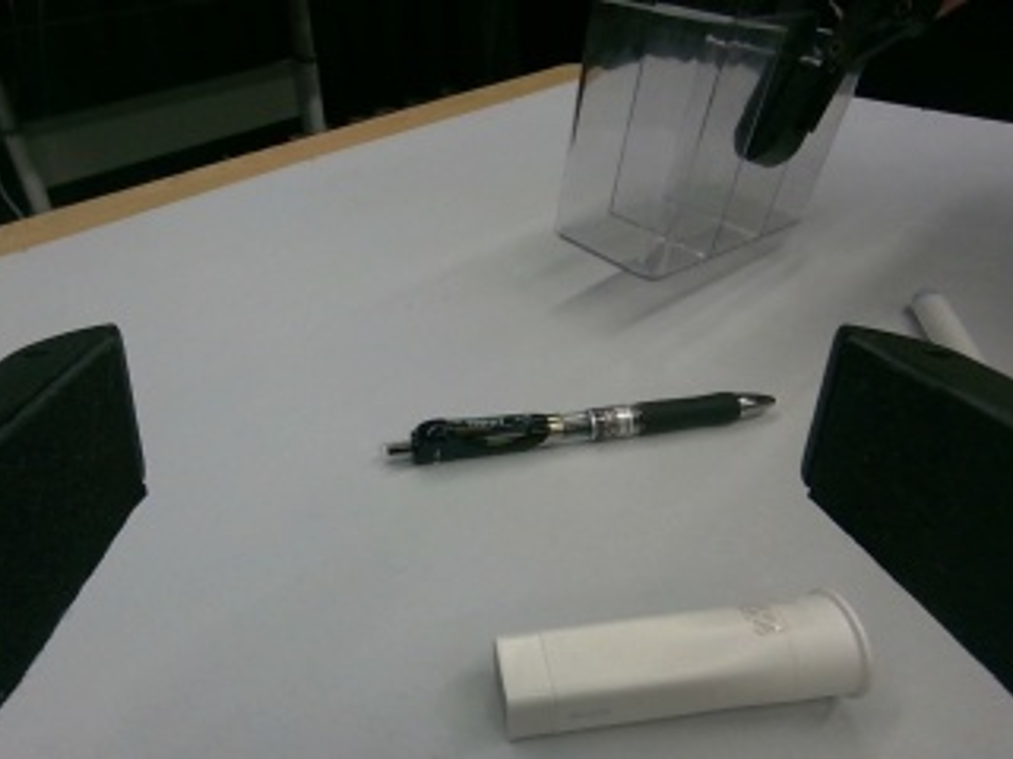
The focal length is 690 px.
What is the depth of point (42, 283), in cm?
37.7
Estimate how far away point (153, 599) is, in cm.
21.2
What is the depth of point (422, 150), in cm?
51.2
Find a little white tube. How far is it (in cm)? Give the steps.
Pixel: (675, 665)
Endpoints: (500, 686), (864, 639)
Apparent size = √((864 - 500)² + (686 - 639)²) = 367 px
Physical size ≈ 8.9 cm
Depth = focal length × physical size / apparent size = 690 × 8.9 / 367 = 16.7 cm
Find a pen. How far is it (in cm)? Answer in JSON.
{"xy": [447, 438], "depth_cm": 24.7}
